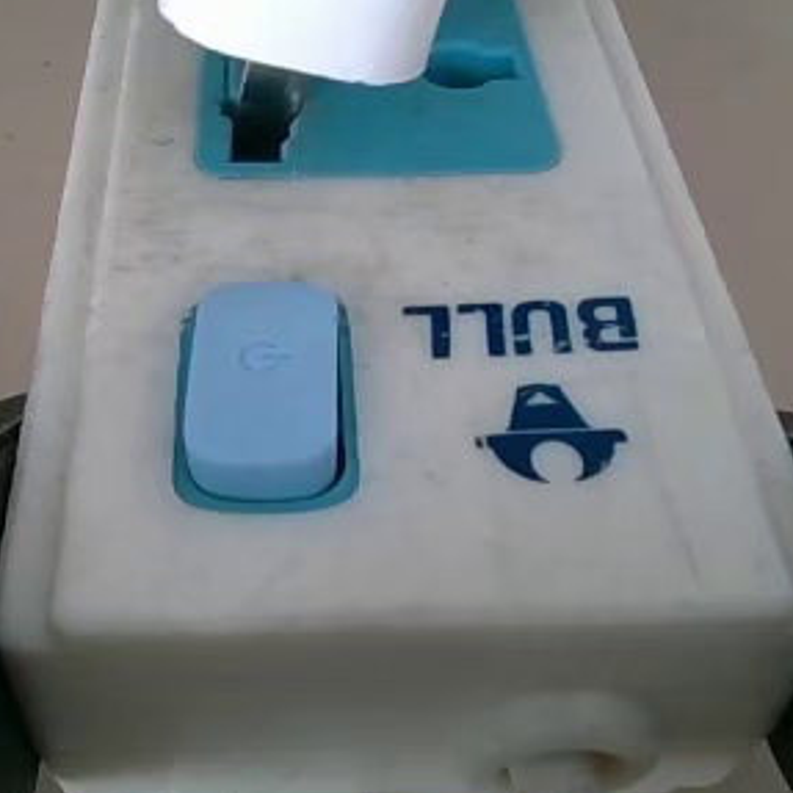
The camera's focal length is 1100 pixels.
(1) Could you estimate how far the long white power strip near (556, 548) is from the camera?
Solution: 7.2 cm.
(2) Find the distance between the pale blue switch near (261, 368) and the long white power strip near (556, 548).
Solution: 2.4 cm.
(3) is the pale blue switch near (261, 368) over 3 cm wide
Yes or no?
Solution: No.
